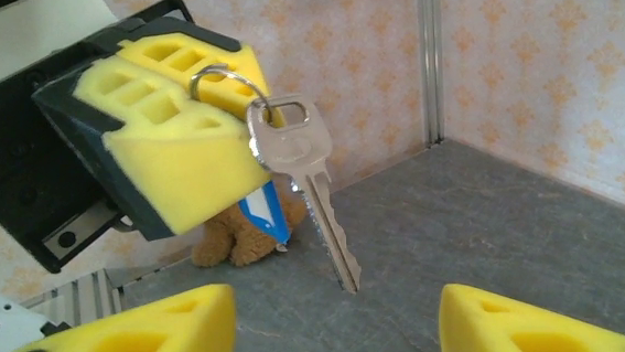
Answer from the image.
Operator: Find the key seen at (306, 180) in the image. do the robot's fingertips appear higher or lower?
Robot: lower
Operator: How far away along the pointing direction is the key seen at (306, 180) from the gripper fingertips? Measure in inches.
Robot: 0.9
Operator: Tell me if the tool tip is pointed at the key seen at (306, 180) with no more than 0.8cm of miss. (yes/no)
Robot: no
